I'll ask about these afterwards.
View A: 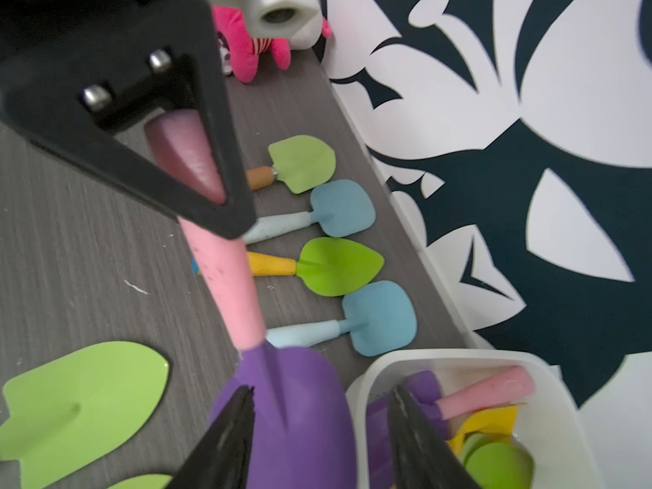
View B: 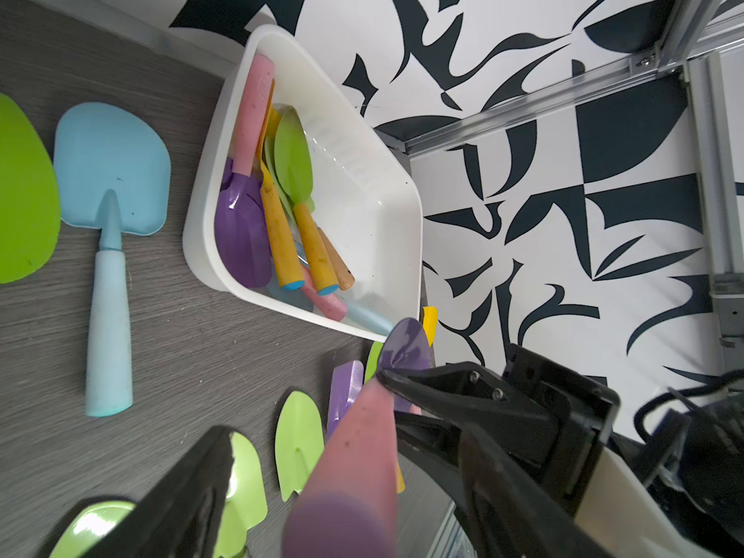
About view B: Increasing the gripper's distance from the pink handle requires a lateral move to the right.
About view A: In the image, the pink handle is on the right.
